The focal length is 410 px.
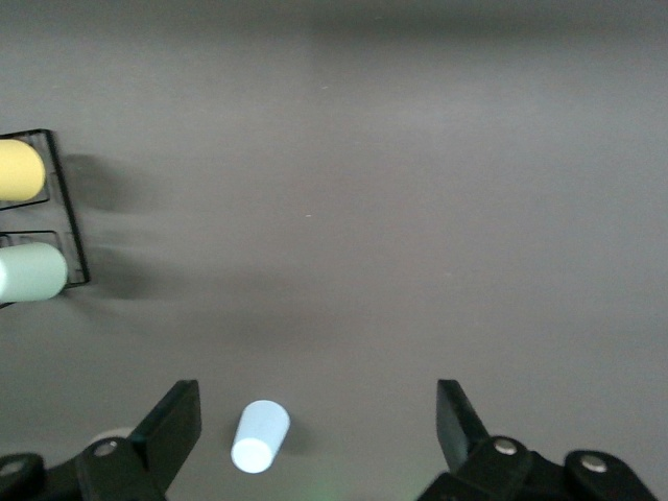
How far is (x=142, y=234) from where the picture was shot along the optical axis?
0.591 meters

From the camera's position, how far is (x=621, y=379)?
0.604 m

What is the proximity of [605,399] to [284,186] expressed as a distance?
582 millimetres

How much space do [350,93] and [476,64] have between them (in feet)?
0.546

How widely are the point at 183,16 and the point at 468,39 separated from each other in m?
0.370

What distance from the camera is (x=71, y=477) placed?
101 mm

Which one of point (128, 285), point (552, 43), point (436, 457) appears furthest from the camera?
point (436, 457)

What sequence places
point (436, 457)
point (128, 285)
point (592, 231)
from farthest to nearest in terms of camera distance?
1. point (436, 457)
2. point (128, 285)
3. point (592, 231)

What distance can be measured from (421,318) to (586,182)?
293 mm

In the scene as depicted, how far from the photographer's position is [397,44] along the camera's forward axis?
1.695ft

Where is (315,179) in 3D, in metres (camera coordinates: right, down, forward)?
(-0.029, -0.101, 0.560)

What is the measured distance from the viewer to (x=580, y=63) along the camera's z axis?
51.1 centimetres

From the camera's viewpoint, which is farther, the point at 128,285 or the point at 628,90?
the point at 128,285

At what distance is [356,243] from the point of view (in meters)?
0.578

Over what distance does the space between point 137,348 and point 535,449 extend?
652mm

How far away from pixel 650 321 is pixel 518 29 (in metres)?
0.452

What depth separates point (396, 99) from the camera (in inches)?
20.93

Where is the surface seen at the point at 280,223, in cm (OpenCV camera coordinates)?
(-8.0, -4.0, 57.6)

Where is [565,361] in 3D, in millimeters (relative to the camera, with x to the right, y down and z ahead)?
(343, 165, 602)

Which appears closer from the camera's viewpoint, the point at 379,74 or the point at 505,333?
the point at 379,74

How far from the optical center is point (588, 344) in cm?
59.5

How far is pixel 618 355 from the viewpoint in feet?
1.956

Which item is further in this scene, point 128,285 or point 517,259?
point 128,285
